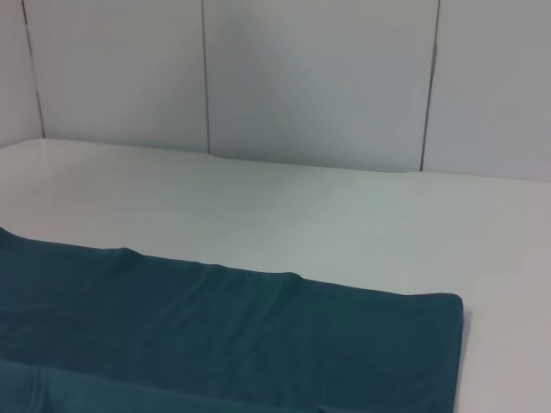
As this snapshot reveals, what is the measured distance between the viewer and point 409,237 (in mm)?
634

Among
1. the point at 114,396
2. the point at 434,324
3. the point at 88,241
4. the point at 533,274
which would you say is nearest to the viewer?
the point at 114,396

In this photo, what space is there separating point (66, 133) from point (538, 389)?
0.979m

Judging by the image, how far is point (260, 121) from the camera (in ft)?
3.035

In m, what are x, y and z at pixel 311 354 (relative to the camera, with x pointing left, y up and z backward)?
(-0.024, -0.115, -0.411)

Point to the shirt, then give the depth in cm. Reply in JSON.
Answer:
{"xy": [215, 335], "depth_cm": 43.5}

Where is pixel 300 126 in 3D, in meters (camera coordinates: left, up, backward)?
(-0.035, 0.142, -0.905)

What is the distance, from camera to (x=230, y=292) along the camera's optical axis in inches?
19.82

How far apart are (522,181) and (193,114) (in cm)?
57.3

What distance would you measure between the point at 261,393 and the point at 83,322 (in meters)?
0.182

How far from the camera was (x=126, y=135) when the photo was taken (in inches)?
40.51

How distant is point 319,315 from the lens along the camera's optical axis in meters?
0.465

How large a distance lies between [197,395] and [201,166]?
59.7 centimetres

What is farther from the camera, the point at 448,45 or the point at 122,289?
the point at 448,45

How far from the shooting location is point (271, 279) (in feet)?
1.731

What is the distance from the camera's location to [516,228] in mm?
664

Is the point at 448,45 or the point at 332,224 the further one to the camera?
the point at 448,45

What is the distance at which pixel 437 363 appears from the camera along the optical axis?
1.320 feet
